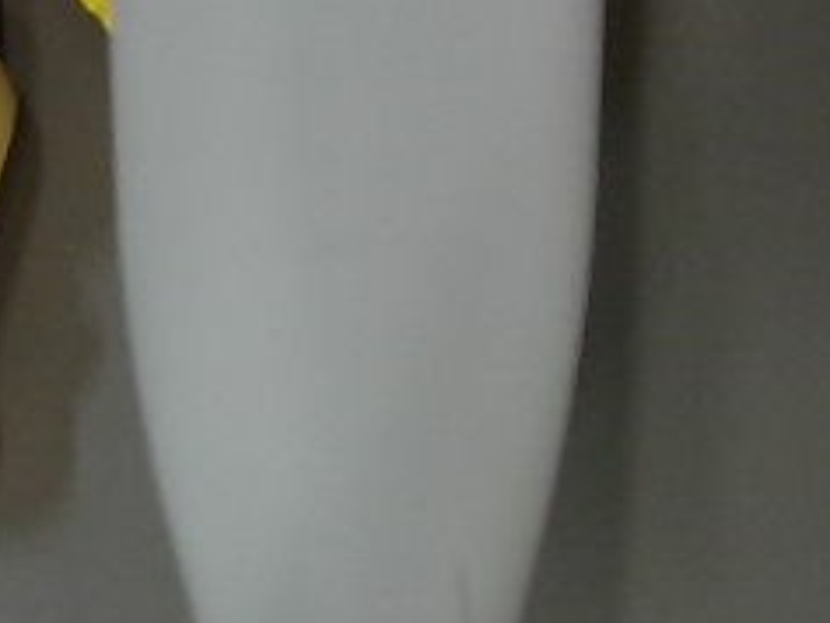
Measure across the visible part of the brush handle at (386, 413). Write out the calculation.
Actual size ≈ 3.5 cm
Edges: (145, 413), (562, 413)
Size in pixels = 562 - 145 = 417 px
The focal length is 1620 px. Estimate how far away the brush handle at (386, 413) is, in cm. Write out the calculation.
Distance from the camera = focal length × actual size / size in pixels = 1620 × 3.5 / 417 = 13.6 cm
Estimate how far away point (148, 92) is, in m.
0.136
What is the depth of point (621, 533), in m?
0.220
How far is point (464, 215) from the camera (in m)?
0.129
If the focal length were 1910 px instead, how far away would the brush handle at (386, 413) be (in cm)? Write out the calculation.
Distance from the camera = focal length × actual size / size in pixels = 1910 × 3.5 / 417 = 16.0 cm
